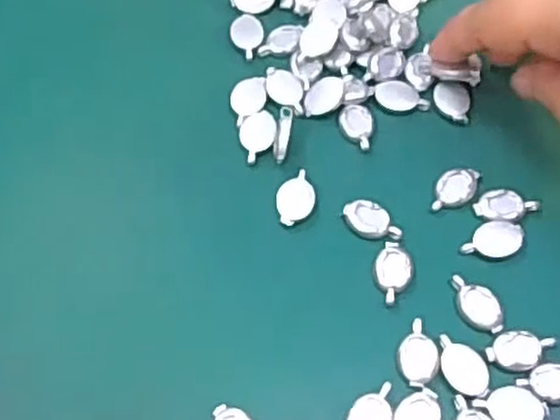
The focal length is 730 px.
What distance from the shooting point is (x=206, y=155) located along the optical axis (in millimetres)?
288

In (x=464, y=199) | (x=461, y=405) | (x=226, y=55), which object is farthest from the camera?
(x=226, y=55)

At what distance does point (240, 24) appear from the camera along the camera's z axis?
1.044ft

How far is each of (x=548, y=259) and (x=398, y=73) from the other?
0.315 ft

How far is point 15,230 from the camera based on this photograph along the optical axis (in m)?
0.27

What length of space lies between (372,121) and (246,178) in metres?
0.06

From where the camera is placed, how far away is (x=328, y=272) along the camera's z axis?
0.27 meters

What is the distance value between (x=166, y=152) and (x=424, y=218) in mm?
103

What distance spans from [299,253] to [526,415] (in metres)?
0.09

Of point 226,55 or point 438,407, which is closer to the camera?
point 438,407

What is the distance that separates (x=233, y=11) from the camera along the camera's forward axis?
1.057 ft

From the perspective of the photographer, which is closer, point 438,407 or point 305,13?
point 438,407

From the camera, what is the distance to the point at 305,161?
0.938 ft

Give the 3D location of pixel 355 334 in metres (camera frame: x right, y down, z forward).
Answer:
(0.026, 0.043, 0.256)

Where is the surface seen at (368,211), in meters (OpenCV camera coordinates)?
(0.033, 0.001, 0.274)

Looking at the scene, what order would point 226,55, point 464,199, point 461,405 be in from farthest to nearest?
point 226,55
point 464,199
point 461,405

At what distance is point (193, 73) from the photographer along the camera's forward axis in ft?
1.00

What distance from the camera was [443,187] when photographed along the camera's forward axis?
281mm

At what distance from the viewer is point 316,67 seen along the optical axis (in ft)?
1.00

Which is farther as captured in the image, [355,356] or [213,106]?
[213,106]

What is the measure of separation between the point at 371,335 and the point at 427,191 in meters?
0.06

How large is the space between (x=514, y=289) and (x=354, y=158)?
0.08 metres

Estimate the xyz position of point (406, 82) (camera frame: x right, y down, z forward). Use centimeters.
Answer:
(5.2, -5.3, 30.3)
